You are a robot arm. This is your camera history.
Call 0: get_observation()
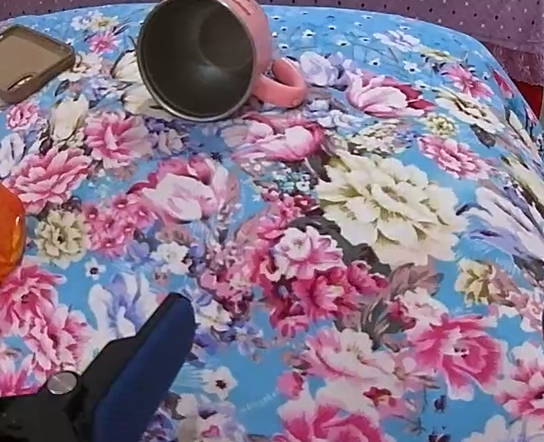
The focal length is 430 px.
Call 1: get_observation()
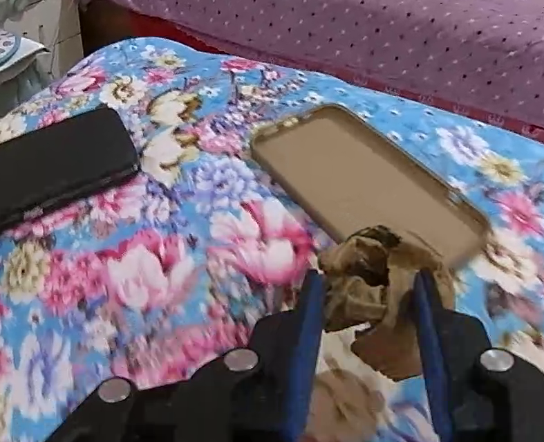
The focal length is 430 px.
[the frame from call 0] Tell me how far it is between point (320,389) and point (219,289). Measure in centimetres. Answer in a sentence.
The distance from point (320,389) to point (219,289) is 5.8 cm.

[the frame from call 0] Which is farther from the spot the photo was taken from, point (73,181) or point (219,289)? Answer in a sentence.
Of the two, point (73,181) and point (219,289), the farther is point (73,181).

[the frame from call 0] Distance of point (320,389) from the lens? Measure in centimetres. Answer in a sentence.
The camera is separated from point (320,389) by 13.4 cm.

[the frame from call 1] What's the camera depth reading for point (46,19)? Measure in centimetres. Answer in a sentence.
The camera sees point (46,19) at a depth of 110.1 cm.

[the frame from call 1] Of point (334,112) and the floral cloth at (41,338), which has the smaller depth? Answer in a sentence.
For point (334,112) versus the floral cloth at (41,338), closer to the camera is the floral cloth at (41,338).

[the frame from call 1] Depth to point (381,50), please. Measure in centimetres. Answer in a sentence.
The camera's distance to point (381,50) comes out to 77.9 cm.

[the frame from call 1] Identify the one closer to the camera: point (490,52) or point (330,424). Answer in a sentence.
Weighing point (490,52) against point (330,424) for camera distance, the nearer is point (330,424).

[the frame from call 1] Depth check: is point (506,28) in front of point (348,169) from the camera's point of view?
no

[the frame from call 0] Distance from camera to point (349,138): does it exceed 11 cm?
yes

